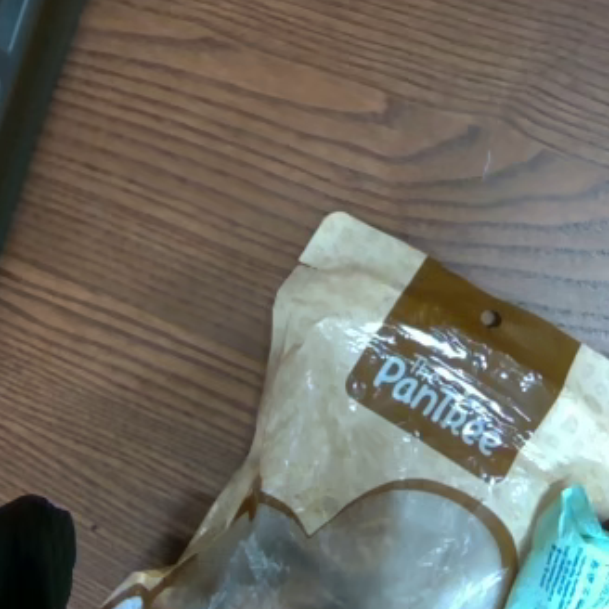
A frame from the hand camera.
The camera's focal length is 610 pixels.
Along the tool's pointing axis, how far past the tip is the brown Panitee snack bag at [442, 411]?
116 mm
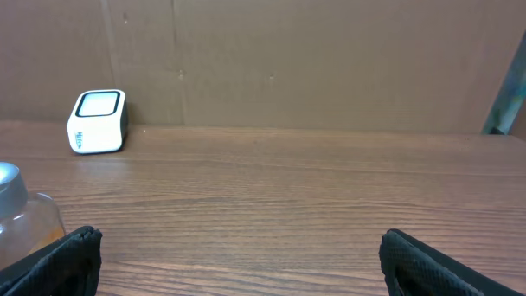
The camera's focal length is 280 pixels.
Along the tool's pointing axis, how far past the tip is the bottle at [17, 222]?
64 mm
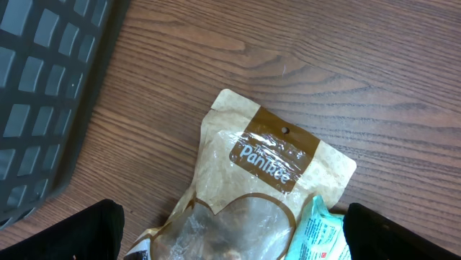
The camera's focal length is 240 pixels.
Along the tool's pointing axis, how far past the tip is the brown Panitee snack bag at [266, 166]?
116 mm
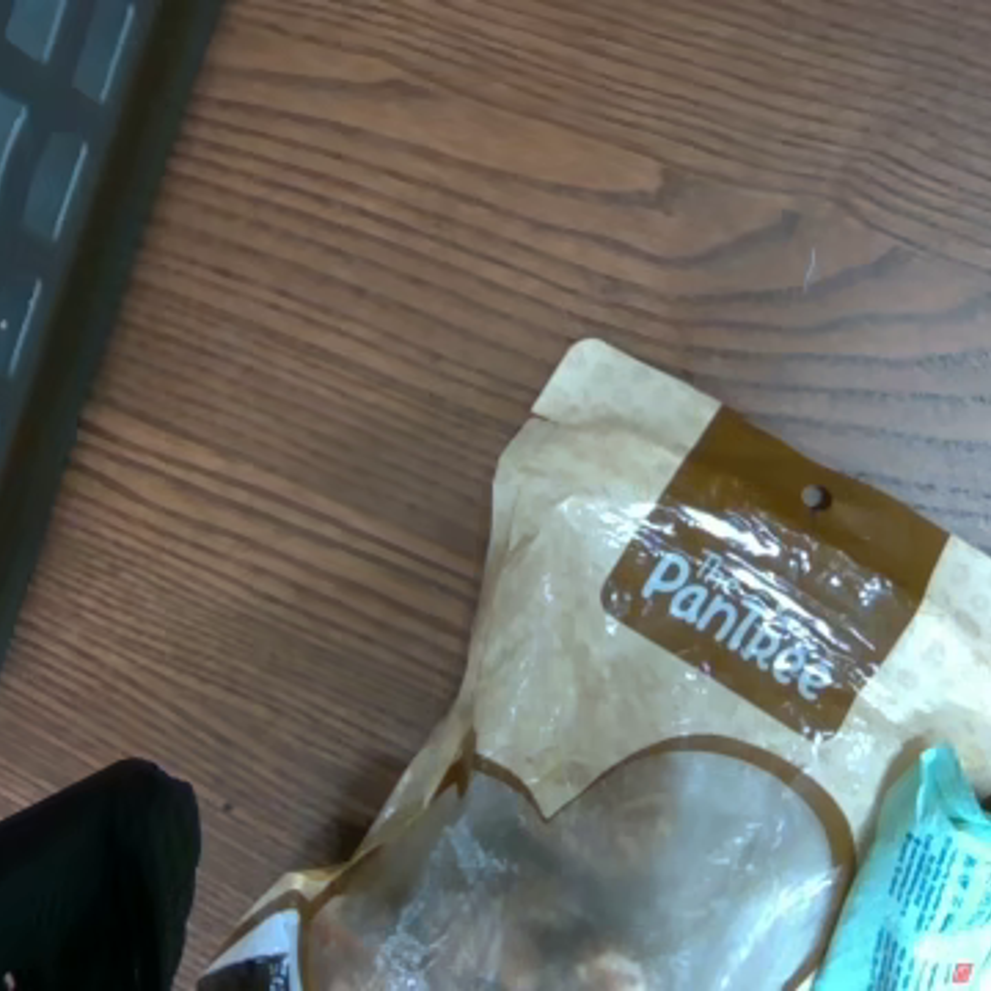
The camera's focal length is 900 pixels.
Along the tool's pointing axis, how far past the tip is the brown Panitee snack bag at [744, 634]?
116 mm
